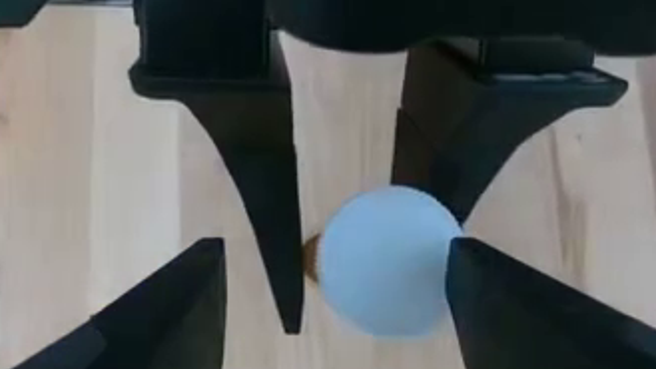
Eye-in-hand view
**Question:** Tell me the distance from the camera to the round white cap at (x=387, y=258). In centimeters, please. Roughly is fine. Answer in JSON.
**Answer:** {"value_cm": 11}

